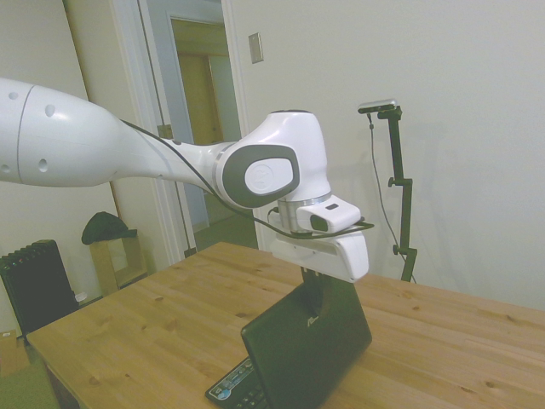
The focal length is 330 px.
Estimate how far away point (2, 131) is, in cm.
31.7
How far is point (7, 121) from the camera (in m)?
0.318
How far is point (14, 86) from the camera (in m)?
0.334
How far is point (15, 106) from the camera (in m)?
0.323
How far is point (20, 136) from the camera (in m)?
0.338
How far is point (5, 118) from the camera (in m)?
0.318
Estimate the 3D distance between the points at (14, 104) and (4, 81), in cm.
3.6
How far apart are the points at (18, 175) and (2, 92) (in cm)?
8.2
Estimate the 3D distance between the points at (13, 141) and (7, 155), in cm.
1.6
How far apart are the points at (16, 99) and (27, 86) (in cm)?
2.5
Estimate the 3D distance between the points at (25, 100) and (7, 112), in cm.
2.4
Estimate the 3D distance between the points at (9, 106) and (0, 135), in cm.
2.9
